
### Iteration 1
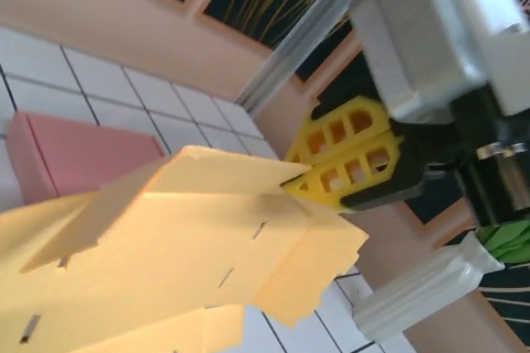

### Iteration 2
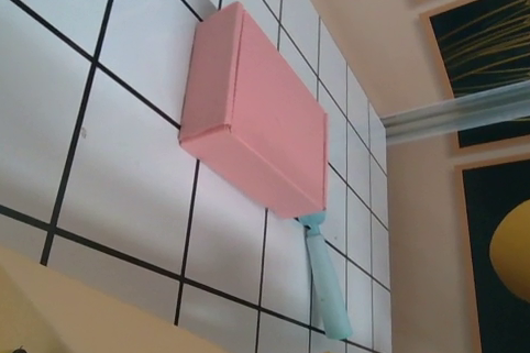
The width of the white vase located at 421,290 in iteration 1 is 6 cm.
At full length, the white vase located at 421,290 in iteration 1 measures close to 18 cm.
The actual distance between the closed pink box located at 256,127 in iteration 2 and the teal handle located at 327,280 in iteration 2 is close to 20 cm.
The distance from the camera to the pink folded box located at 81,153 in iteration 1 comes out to 39 cm.
